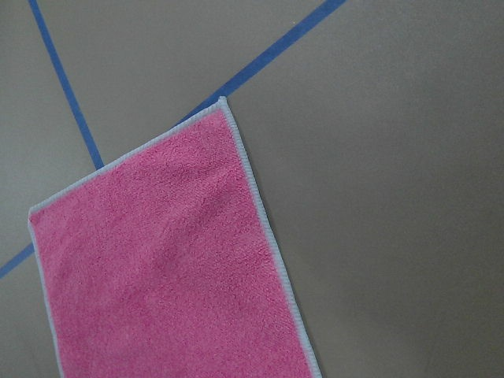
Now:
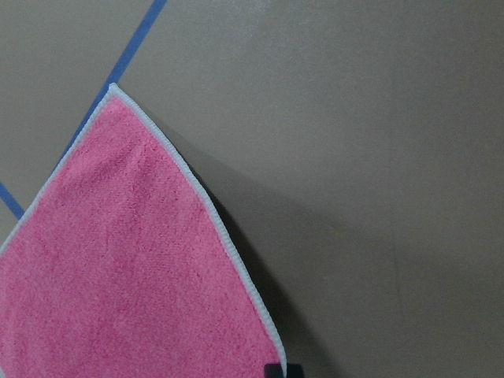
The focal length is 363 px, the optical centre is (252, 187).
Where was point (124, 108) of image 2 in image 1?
[224, 126]
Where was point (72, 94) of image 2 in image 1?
[184, 88]
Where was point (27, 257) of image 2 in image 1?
[95, 203]
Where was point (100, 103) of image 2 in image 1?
[205, 109]
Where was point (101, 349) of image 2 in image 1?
[129, 310]
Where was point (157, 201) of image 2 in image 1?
[220, 222]
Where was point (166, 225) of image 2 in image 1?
[220, 246]
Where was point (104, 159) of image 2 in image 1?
[189, 161]
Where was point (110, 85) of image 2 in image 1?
[220, 98]
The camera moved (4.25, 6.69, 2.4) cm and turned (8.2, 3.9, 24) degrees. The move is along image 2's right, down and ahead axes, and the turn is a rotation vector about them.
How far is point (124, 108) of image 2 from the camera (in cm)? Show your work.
Match in image 1: (224, 126)
Lens distortion: small
Corrected for the turn = (224, 126) rotated by (-8.2, -3.9, -24) degrees = (188, 198)
Parallax in y = 198 - 108 = 90 px
Pixels from centre = 198 - 187 = 11 px
Depth = (focal length · move down - pixels from centre · move ahead) / parallax = (363 · 6.69 - 11 · 2.4) / 90 = (2428.47 - 26.4) / 90 = 2402.07 / 90 = 26.7 cm
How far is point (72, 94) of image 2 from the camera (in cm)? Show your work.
Match in image 1: (184, 88)
Lens distortion: small
Corrected for the turn = (184, 88) rotated by (-8.2, -3.9, -24) degrees = (137, 180)
Parallax in y = 180 - 94 = 86 px
Pixels from centre = 180 - 187 = -7 px
Depth = (focal length · move down - pixels from centre · move ahead) / parallax = (363 · 6.69 - (-7) · 2.4) / 86 = (2428.47 - (-16.8)) / 86 = 2445.27 / 86 = 28.4 cm
